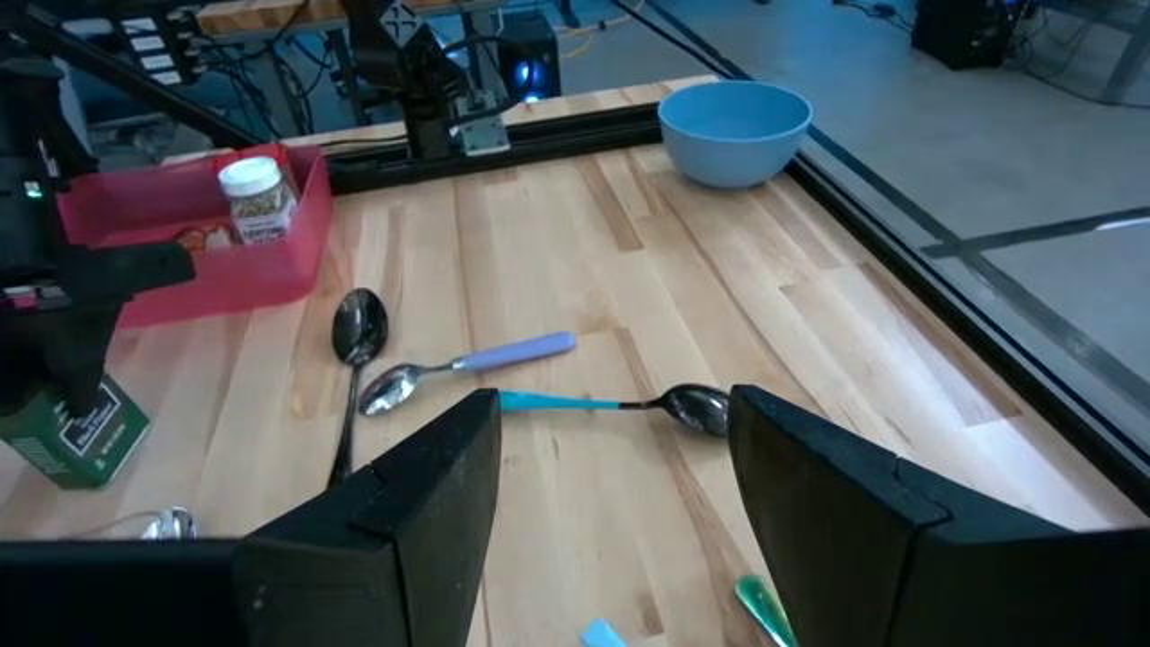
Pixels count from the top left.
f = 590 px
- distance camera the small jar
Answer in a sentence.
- It's about 46.7 centimetres away.
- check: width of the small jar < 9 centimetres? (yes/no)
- yes
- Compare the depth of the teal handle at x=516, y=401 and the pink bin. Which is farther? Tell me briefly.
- the pink bin
